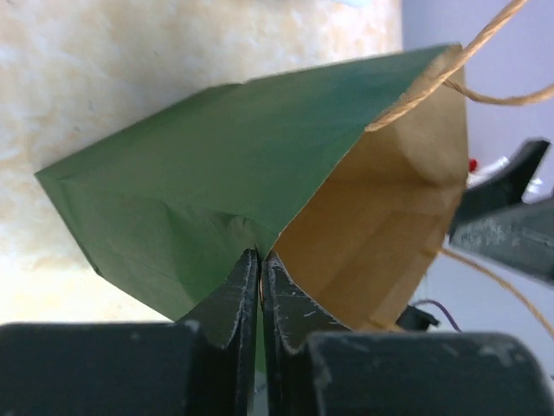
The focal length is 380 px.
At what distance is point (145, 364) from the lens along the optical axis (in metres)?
0.031

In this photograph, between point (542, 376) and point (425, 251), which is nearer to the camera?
point (542, 376)

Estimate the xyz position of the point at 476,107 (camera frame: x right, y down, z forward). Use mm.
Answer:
(382, -192, 730)

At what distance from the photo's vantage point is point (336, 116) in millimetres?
192

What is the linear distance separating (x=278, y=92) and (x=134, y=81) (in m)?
0.181

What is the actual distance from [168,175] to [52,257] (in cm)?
20.6

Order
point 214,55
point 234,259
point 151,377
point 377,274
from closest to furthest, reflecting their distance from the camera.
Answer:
1. point 151,377
2. point 234,259
3. point 377,274
4. point 214,55

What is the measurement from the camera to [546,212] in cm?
22.3

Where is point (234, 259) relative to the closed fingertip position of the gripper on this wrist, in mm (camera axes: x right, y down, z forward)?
(-11, 2, 8)

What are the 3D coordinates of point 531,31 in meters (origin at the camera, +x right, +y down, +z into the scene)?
(0.430, -0.298, 0.646)

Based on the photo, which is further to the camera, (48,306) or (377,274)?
(48,306)

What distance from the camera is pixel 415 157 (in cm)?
30.2

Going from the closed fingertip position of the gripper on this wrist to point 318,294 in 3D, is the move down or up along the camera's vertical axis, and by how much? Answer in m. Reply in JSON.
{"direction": "down", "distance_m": 0.045}

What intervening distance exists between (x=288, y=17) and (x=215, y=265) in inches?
17.66

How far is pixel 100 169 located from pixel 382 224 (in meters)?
0.225

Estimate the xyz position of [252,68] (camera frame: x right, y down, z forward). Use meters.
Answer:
(-0.032, -0.178, 0.477)

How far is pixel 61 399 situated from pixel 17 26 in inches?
14.73

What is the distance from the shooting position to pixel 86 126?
13.54 inches

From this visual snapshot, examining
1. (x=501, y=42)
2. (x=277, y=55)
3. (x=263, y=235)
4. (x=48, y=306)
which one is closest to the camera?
(x=263, y=235)

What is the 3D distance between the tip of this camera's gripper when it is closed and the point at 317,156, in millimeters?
50

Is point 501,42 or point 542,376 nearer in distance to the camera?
point 542,376

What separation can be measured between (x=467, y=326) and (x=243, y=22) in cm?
78.0

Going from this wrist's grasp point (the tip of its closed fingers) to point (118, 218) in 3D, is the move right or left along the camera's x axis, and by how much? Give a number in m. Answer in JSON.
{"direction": "left", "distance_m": 0.093}

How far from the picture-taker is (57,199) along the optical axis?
0.309 m

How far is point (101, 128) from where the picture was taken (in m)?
0.354

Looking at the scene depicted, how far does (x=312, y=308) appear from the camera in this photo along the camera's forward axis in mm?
87

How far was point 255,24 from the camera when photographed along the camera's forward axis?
18.62 inches
